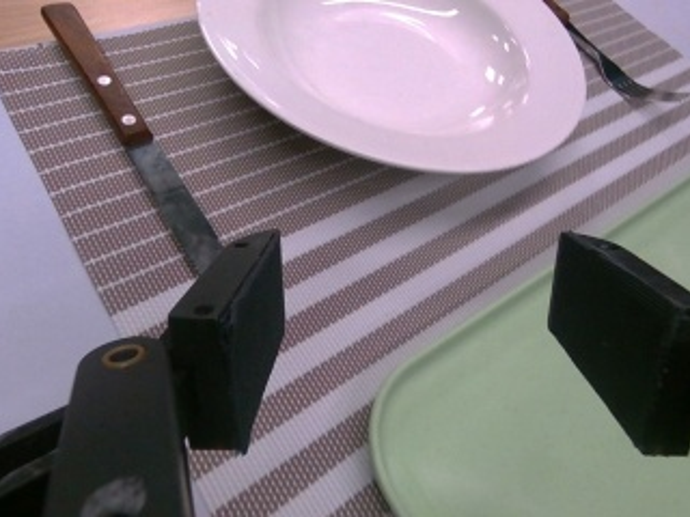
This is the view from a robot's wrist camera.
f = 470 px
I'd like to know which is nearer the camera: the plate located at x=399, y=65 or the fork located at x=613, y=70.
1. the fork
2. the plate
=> 2.
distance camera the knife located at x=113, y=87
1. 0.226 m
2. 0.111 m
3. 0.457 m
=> 1.
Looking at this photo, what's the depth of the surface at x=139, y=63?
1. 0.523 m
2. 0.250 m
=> 2.
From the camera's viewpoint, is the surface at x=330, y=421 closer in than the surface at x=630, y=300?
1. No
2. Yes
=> 1.
